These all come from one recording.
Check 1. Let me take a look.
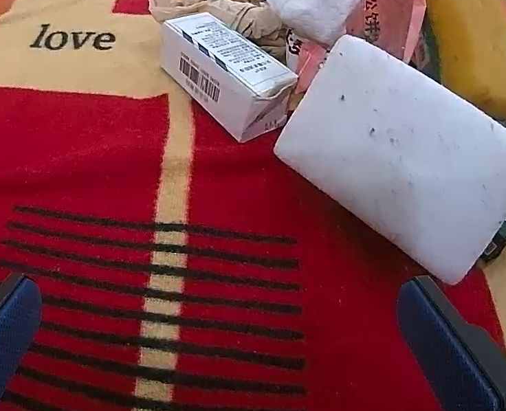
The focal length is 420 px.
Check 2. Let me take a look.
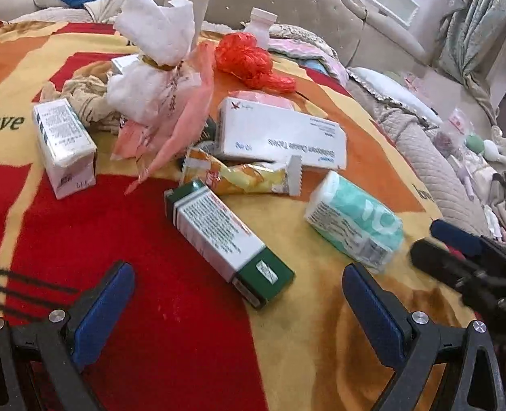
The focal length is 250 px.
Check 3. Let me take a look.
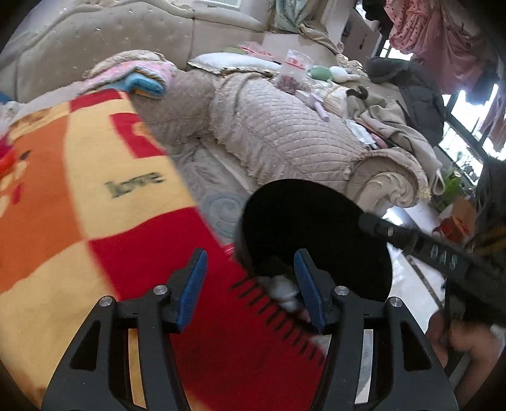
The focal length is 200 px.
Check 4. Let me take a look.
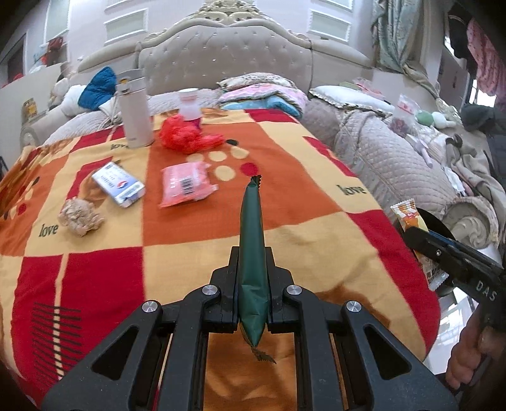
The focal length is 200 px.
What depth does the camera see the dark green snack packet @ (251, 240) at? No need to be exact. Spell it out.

Ten centimetres.

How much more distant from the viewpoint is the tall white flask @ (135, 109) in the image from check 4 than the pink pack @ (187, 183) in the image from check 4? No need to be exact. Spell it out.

Six centimetres.

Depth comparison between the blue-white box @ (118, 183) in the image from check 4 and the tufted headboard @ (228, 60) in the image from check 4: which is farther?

The tufted headboard.

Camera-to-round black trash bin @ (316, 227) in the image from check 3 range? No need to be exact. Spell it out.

Thirty centimetres.

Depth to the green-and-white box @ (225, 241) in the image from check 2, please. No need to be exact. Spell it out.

Twelve centimetres.

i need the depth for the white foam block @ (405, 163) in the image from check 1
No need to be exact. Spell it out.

Fourteen centimetres.

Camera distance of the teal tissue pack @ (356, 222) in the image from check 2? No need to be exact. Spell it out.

Sixteen centimetres.

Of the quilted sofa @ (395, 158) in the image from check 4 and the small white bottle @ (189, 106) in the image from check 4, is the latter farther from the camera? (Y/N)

N.

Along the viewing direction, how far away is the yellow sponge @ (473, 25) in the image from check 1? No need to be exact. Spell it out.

Seventeen centimetres.

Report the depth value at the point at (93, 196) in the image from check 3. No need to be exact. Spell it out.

Fourteen centimetres.

